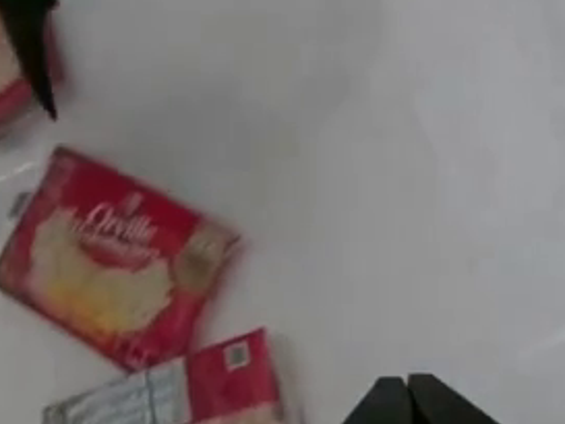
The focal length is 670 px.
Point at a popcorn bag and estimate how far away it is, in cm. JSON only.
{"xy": [114, 255], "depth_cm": 41.2}
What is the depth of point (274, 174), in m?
0.399
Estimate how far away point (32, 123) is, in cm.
47.8
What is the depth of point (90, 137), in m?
0.456
